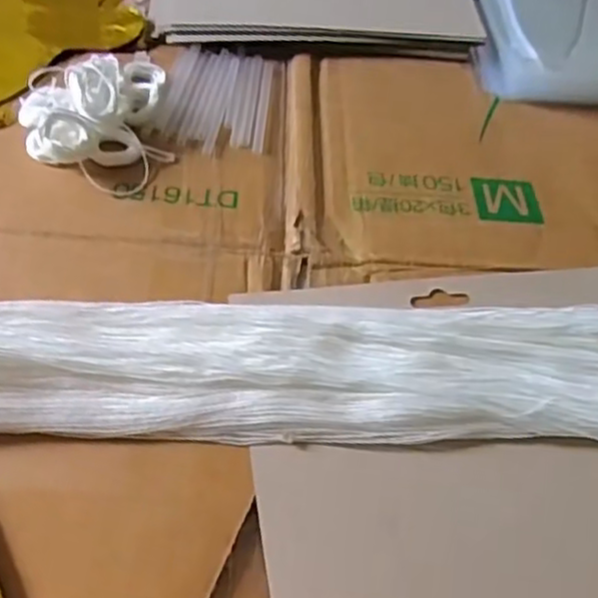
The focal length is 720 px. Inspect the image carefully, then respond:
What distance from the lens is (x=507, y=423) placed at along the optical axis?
287mm

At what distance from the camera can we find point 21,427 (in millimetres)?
271

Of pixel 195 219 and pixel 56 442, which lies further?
pixel 195 219

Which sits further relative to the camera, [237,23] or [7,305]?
[237,23]

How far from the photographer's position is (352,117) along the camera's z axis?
42.3 centimetres

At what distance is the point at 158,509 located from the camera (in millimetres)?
263

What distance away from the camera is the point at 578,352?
305 millimetres

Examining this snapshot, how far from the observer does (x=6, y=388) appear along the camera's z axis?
0.882 feet

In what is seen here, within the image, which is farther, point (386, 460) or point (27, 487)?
point (386, 460)

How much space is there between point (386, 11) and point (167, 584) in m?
0.389

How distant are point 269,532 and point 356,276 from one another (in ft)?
0.436

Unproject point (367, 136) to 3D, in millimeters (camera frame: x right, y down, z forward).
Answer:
(38, -90, 412)

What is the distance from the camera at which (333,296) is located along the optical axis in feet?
1.096

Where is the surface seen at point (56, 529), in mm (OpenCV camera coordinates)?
(-88, 84, 250)

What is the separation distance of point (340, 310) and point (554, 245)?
0.421ft

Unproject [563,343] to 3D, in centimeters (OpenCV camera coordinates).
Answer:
(11.0, 1.9, 30.6)

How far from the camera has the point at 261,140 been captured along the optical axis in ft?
1.319

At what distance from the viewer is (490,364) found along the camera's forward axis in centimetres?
29.8

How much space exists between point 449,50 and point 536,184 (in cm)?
12.4

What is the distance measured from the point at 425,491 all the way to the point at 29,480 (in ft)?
0.499

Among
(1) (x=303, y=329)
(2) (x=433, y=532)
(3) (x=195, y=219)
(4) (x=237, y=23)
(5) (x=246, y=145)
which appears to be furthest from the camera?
(4) (x=237, y=23)

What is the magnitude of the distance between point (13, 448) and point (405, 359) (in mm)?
161

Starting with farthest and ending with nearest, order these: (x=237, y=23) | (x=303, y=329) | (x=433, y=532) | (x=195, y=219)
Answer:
(x=237, y=23), (x=195, y=219), (x=303, y=329), (x=433, y=532)
